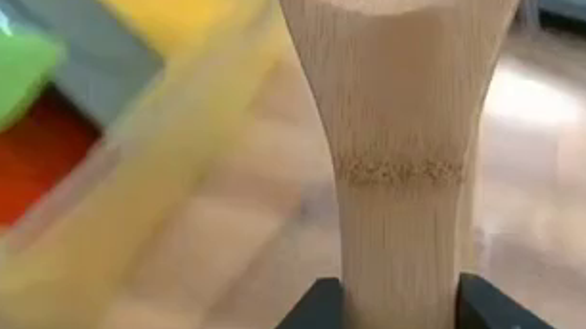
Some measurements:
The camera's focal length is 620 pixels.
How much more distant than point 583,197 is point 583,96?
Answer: ~3.5 centimetres.
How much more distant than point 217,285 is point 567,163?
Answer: ~4.1 centimetres.
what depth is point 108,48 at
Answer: ~22.1 centimetres.
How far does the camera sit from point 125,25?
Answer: ~23.9 centimetres.
